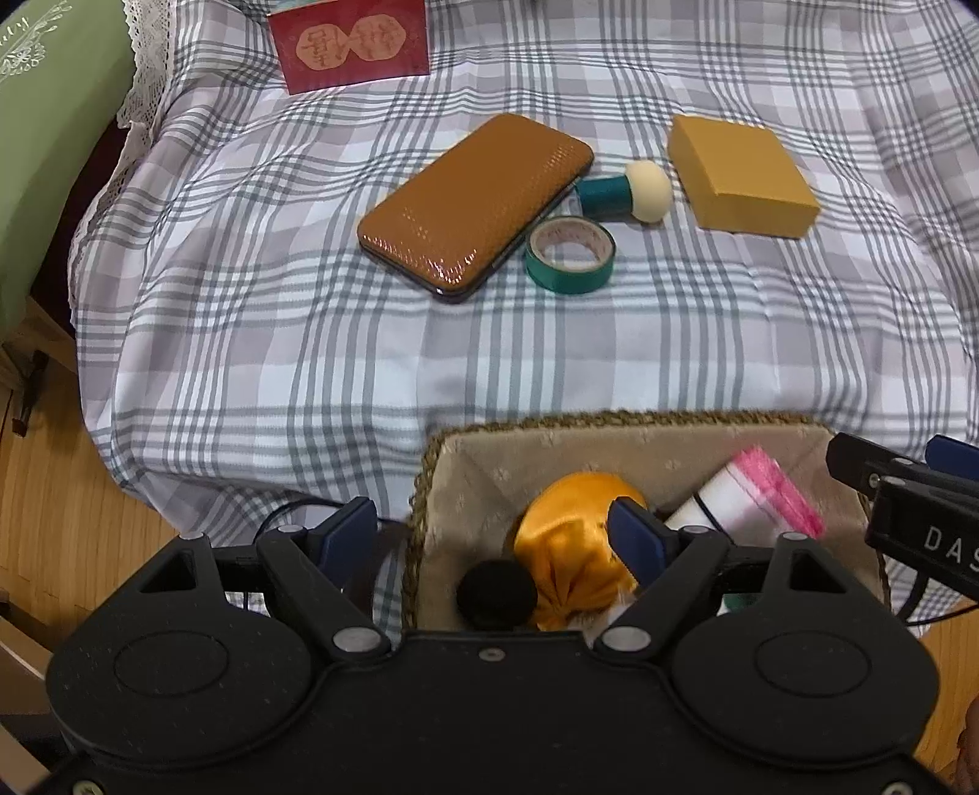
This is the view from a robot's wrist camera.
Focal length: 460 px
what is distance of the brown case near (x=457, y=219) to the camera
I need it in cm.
23.3 centimetres
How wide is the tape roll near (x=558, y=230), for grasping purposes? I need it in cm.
4.5 centimetres
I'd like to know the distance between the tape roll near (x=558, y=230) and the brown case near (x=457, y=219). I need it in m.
0.057 metres
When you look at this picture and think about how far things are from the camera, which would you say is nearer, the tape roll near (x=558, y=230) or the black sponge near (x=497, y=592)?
the black sponge
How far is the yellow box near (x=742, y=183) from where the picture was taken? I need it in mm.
225 millimetres
